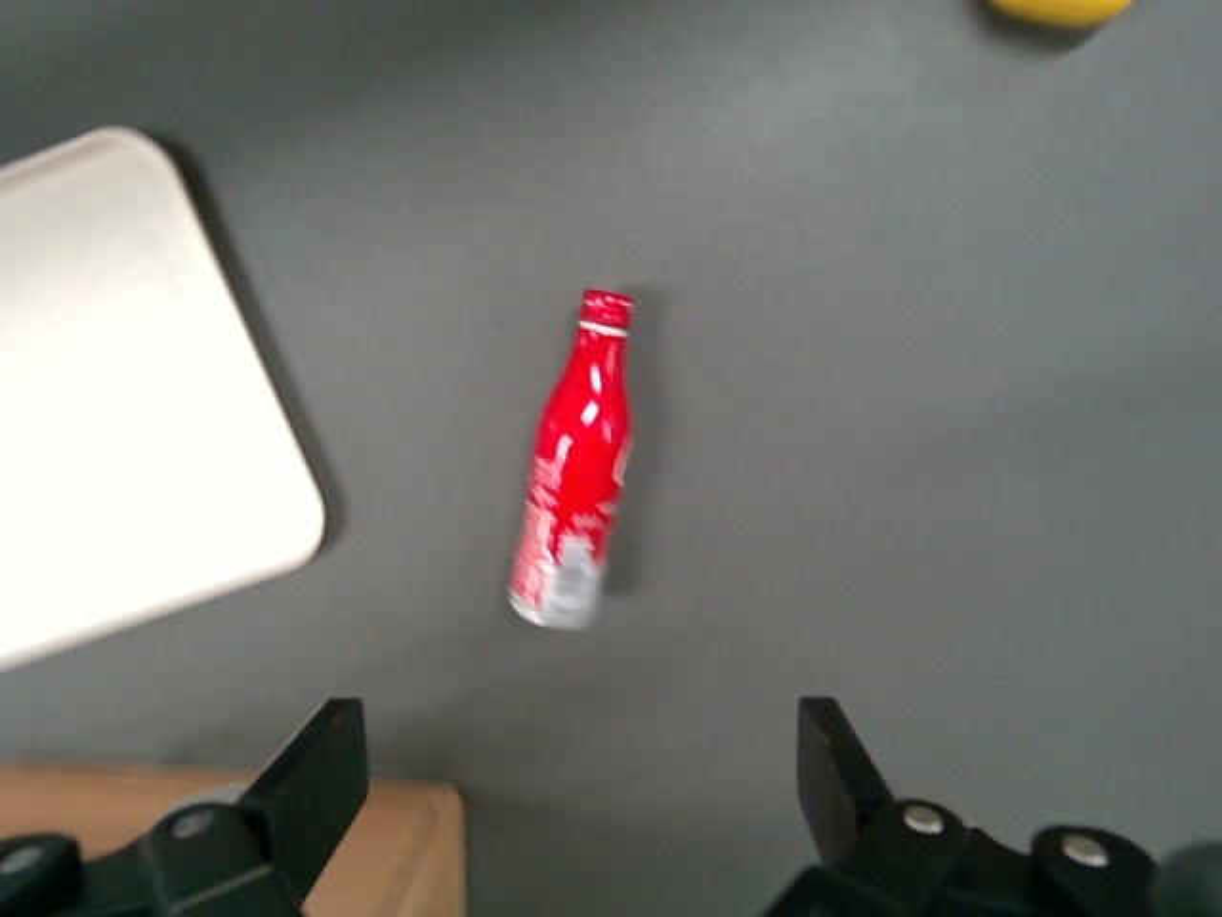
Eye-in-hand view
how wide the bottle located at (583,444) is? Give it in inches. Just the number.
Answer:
2.0
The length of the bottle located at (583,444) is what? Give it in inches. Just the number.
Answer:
7.3
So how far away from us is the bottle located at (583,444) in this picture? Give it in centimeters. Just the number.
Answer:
39.3
